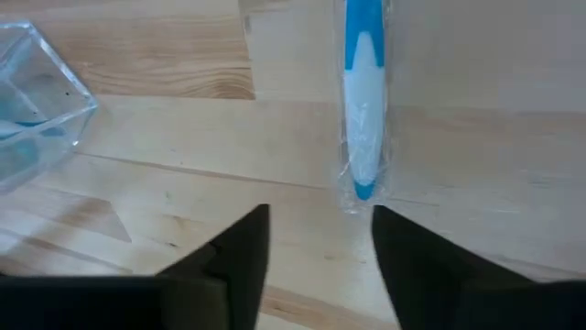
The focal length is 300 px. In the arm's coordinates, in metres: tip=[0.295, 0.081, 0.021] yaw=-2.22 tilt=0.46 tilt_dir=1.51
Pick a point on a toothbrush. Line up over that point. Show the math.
Toothbrush: at (364, 83)
Where the gripper would land: (342, 171)
Error right in the picture ≈ 0.005 m
Error up in the picture ≈ 0.043 m
Picture right, in the arm's axes = (cos(yaw), sin(yaw)) = (cos(-2.22), sin(-2.22)) = (-0.605, -0.797)
Picture up, in the arm's axes = (-sin(yaw), cos(yaw)) = (0.797, -0.605)
Move = error right × picture right + error up × picture up = 0.005 × (-0.605, -0.797) + 0.043 × (0.797, -0.605) = (0.031, -0.030) m
Goal = tip + move = (0.295, 0.081) + (0.031, -0.030) = (0.326, 0.051) m
Length of the move = √(0.031² + (-0.030)²) = 0.043 m
Lined up already (within 0.02 m)? 0.043 ≥ 0.02, so no
